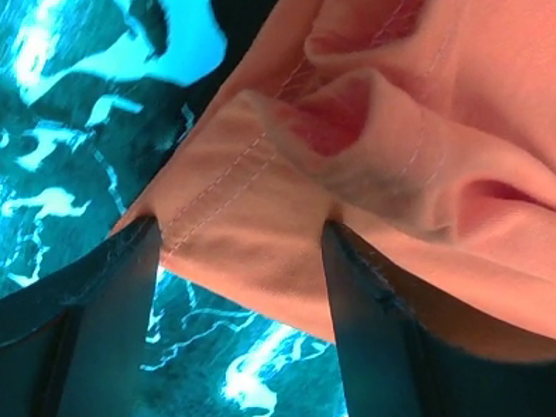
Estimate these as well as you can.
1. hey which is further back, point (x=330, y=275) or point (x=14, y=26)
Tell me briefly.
The more distant is point (x=330, y=275).
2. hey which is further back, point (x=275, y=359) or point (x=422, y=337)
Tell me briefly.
The more distant is point (x=275, y=359).
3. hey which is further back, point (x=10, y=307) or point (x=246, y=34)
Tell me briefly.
The more distant is point (x=246, y=34).
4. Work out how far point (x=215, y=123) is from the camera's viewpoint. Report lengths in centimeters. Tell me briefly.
That's 12.7 centimetres.
